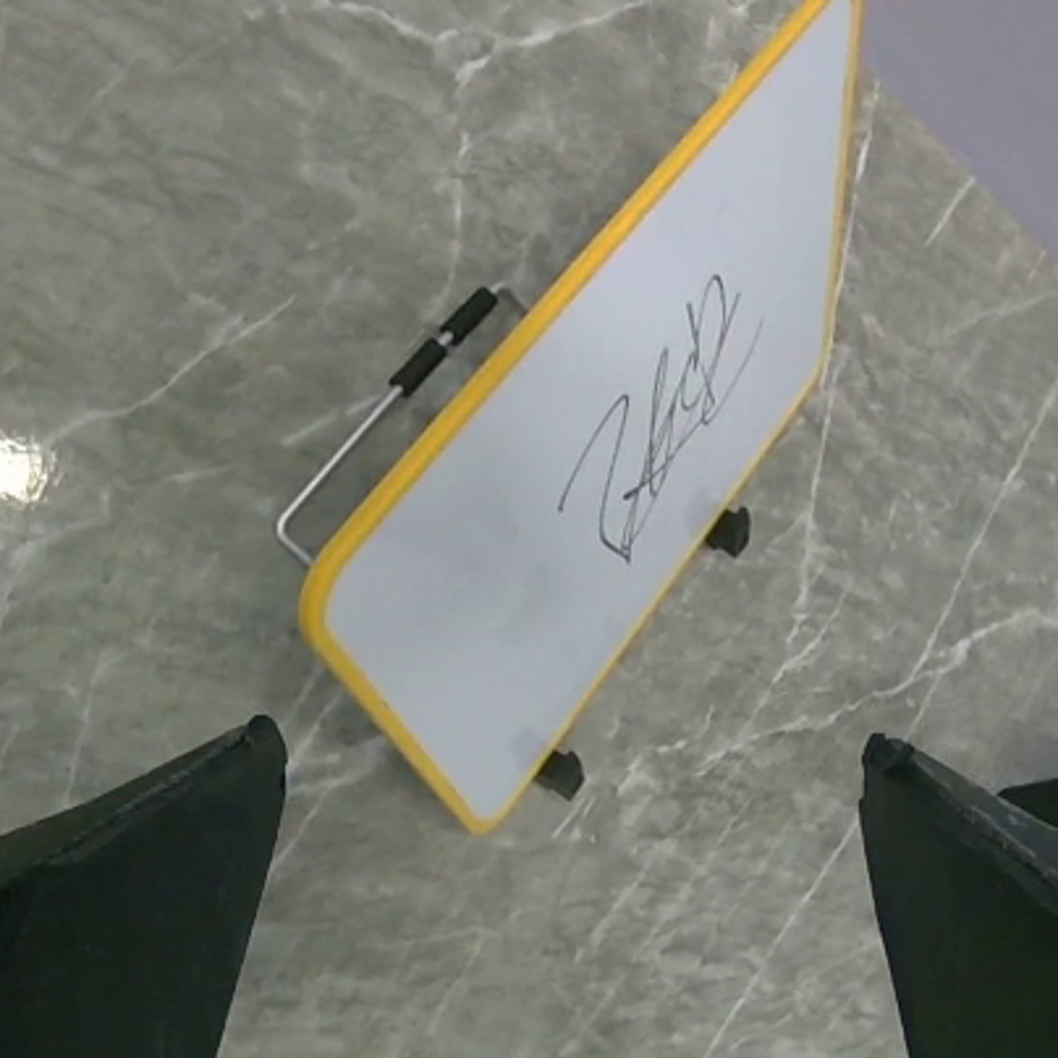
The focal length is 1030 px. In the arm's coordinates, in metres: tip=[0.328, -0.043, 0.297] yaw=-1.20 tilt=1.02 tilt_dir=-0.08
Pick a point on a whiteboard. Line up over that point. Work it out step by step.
Whiteboard: pixel (493, 577)
Spot straight below the gripper: (159, 672)
Error right in the picture ≈ 0.080 m
Error up in the picture ≈ 0.035 m
Picture right, in the arm's axes = (cos(yaw), sin(yaw)) = (cos(-1.20), sin(-1.20)) = (0.362, -0.932)
Picture up, in the arm's axes = (-sin(yaw), cos(yaw)) = (0.932, 0.362)
Move = error right · picture right + error up · picture up = 0.080 · (0.362, -0.932) + 0.035 · (0.932, 0.362) = (0.062, -0.062) m
Goal = tip + move = (0.328, -0.043) + (0.062, -0.062) = (0.390, -0.105) m
Length of the move = √(0.062² + (-0.062)²) = 0.088 m
Lined up before moving (within 0.02 m)? 0.088 ≥ 0.02, so no
